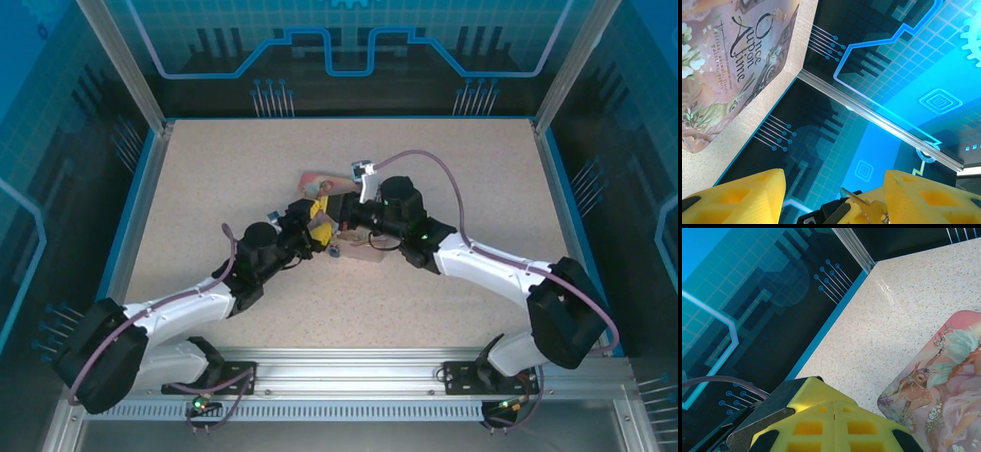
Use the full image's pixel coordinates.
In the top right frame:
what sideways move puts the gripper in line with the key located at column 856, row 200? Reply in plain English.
For the fingers to line up with the key located at column 856, row 200, the hand should shift 14 millimetres to the right.

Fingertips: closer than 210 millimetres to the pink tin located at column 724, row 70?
yes

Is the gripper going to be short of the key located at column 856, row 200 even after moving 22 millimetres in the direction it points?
no

